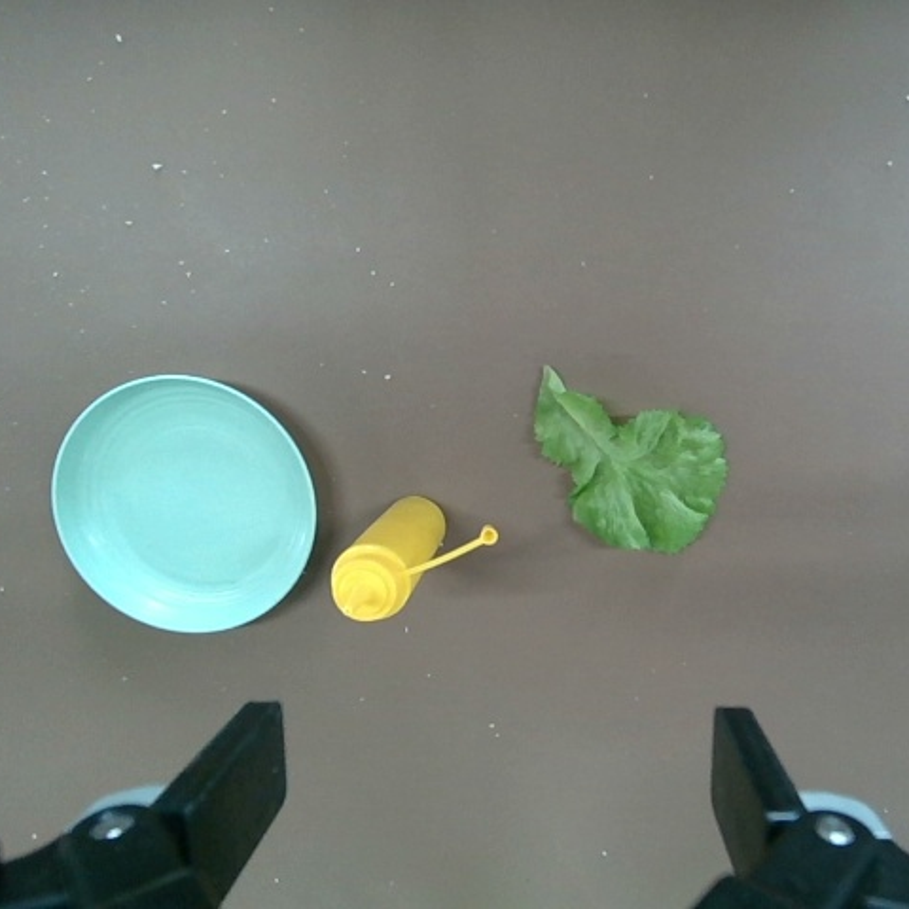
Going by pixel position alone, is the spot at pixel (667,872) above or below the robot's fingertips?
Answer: below
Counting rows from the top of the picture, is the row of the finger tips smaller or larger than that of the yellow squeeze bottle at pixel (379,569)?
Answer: larger
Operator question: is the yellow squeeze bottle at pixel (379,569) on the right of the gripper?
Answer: no
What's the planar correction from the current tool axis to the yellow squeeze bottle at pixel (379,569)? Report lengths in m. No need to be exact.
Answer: left 0.09 m; down 0.03 m
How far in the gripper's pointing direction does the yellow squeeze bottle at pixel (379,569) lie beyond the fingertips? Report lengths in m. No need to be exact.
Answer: 0.26 m
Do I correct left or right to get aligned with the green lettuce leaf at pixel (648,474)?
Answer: right
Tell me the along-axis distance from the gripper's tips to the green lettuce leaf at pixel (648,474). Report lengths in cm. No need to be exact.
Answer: 40 cm
